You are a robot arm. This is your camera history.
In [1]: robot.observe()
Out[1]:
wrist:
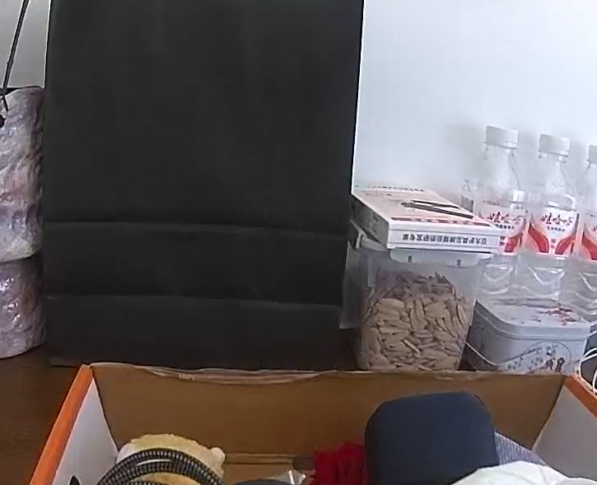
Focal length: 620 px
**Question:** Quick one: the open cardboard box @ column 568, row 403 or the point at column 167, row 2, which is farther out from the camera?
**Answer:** point at column 167, row 2

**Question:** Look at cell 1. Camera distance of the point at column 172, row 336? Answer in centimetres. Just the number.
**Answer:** 51.3

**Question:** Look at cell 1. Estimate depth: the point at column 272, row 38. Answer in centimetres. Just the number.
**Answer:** 47.0

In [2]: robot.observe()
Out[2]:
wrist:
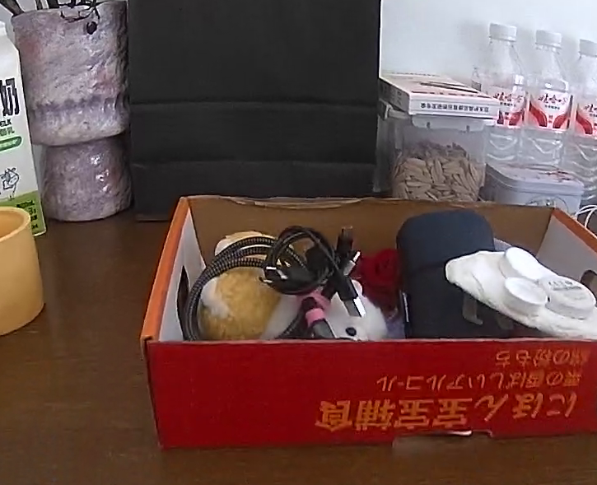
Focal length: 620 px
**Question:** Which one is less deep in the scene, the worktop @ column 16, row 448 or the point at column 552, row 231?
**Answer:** worktop @ column 16, row 448

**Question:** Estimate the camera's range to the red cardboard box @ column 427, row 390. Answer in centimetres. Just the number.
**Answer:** 31.2

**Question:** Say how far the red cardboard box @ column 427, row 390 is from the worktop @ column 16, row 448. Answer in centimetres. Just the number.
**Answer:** 23.5

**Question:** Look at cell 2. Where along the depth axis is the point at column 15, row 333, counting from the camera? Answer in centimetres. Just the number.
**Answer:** 43.4

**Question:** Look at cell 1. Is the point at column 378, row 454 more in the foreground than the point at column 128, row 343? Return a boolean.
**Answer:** True

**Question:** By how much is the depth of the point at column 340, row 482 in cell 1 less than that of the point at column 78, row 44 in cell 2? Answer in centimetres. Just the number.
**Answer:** 24.6

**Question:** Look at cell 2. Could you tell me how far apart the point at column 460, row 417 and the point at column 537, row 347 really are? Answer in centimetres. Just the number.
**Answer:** 5.9

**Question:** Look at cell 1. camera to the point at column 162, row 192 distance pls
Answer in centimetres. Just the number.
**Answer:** 49.1

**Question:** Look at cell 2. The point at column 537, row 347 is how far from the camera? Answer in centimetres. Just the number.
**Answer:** 30.4

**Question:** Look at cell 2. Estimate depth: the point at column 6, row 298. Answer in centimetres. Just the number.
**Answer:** 42.4

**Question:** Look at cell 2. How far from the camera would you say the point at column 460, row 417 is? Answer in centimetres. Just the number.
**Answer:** 32.2

